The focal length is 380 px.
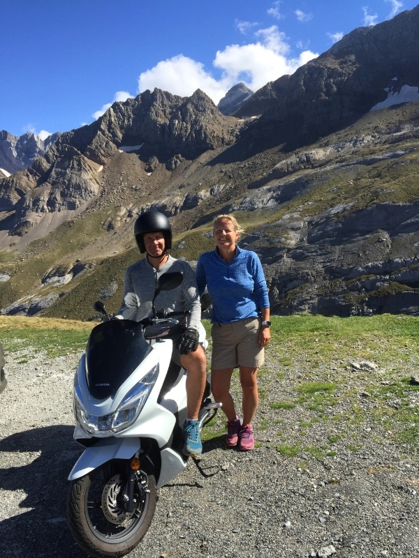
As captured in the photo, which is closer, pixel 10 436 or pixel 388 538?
pixel 388 538

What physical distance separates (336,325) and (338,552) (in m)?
12.5

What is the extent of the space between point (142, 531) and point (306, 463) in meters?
2.47

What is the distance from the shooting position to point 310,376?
912cm

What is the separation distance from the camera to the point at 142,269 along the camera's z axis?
5.14 meters

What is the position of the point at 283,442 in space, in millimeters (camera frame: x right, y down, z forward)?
(1141, 2536, 5941)

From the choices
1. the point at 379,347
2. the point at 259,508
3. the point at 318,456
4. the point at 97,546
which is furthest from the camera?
the point at 379,347

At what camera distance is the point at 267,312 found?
18.8 ft

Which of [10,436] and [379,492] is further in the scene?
[10,436]

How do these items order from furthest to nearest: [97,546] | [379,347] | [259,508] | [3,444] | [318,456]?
[379,347]
[3,444]
[318,456]
[259,508]
[97,546]

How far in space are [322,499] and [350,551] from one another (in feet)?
2.71

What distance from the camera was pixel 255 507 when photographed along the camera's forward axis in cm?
442

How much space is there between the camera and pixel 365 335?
12.9 m

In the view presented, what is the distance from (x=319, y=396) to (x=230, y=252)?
3.94m

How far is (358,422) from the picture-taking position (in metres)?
6.32

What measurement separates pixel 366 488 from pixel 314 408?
2.56m

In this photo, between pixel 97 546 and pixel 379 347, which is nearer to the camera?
pixel 97 546

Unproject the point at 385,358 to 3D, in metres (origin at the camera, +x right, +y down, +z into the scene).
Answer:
(4.53, 2.06, 9.89)

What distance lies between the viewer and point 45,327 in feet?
86.2

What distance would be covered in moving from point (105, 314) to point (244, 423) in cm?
289

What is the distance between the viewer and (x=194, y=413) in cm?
483

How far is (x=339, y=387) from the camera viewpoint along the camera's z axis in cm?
809

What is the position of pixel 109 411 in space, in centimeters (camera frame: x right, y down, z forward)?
(-97, 129, 375)
